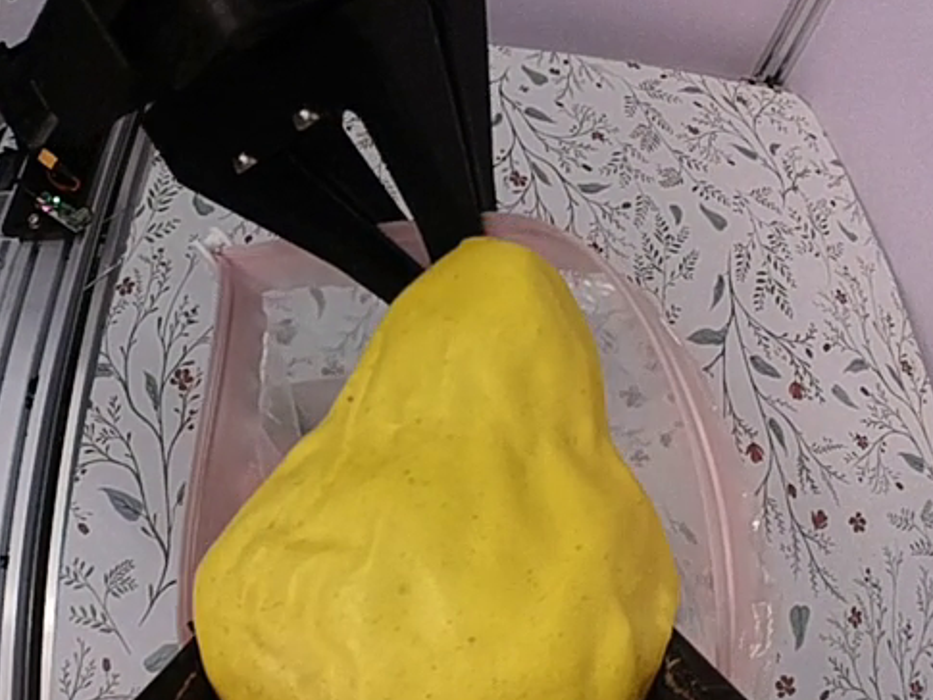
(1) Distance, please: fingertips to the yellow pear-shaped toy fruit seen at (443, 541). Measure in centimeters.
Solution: 3.2 cm.
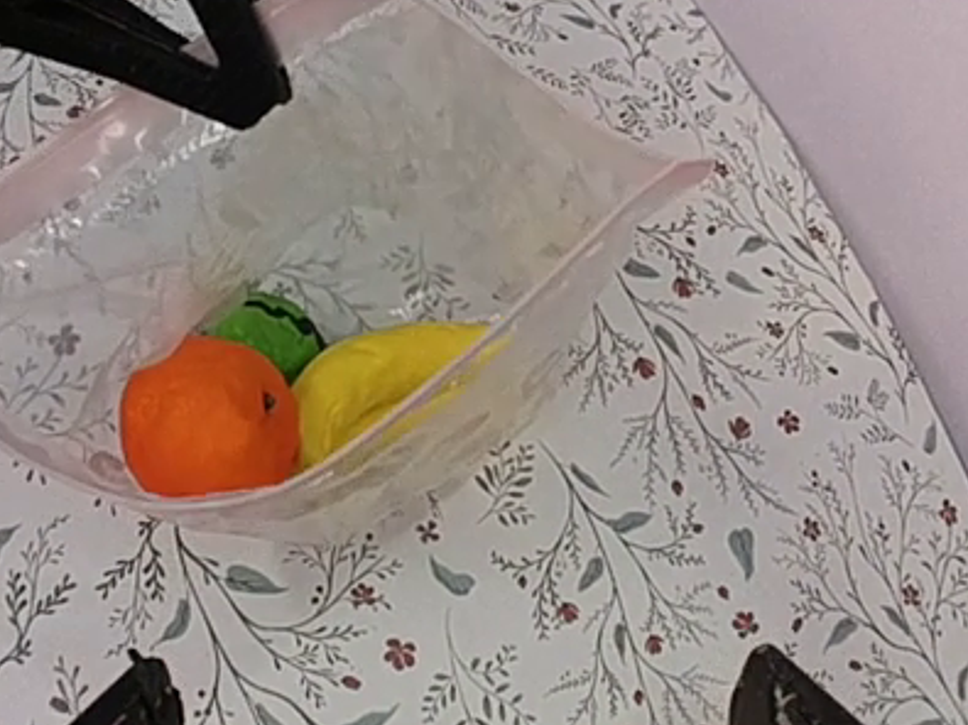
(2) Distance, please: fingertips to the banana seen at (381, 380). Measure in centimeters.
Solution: 28.3 cm.
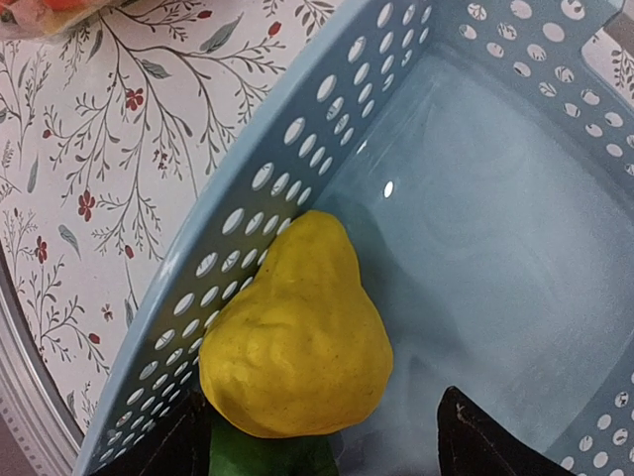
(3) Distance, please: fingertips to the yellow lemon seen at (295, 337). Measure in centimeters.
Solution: 2.4 cm.
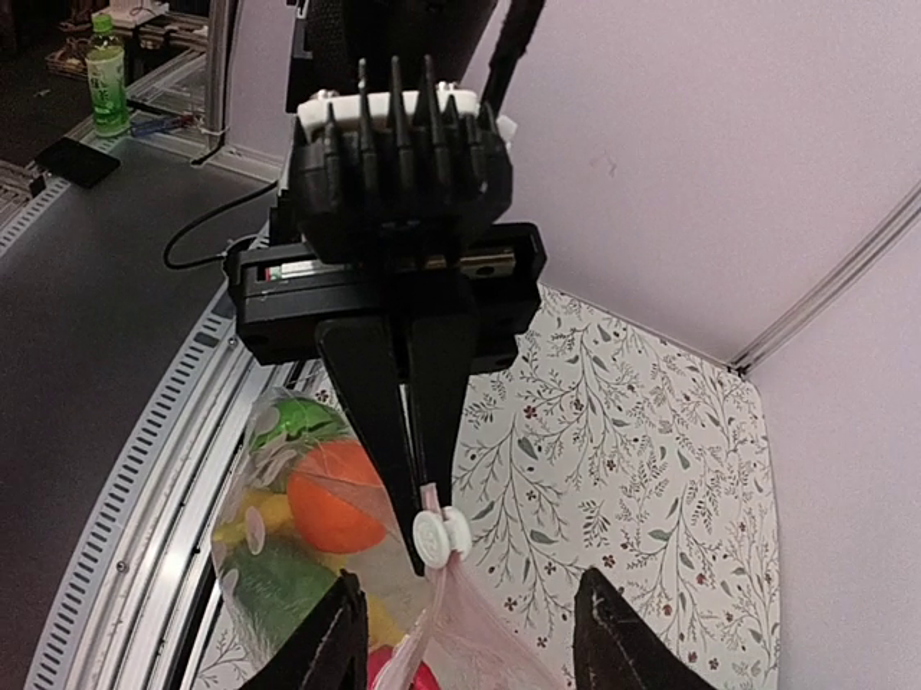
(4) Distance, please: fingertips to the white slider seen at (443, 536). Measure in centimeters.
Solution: 3.1 cm.
